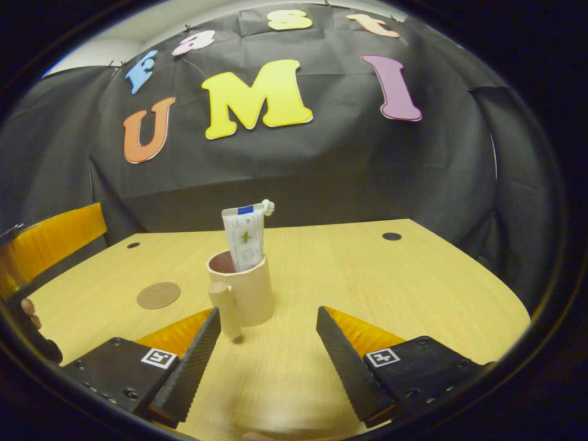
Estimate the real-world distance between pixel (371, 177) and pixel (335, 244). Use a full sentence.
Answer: The segment joining pixel (371, 177) and pixel (335, 244) has a length of 26.5cm.
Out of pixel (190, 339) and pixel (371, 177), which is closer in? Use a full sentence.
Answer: In the comparison between pixel (190, 339) and pixel (371, 177), the closer to the camera is pixel (190, 339).
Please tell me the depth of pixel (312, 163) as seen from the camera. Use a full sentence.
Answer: From the look of it, pixel (312, 163) is 55.4cm from the camera.
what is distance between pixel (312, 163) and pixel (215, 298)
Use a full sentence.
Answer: Pixel (215, 298) lies at a distance from pixel (312, 163) of about 49.3cm.
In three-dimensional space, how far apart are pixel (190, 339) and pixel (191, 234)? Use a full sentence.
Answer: In the real scene, pixel (190, 339) and pixel (191, 234) are separated by 62.0cm, point to point.
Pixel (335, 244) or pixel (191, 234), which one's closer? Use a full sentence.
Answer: Between pixel (191, 234) and pixel (335, 244), the lens is nearest to pixel (335, 244).
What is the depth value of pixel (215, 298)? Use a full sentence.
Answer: Along the camera's viewing axis, pixel (215, 298) is 17.1cm out.
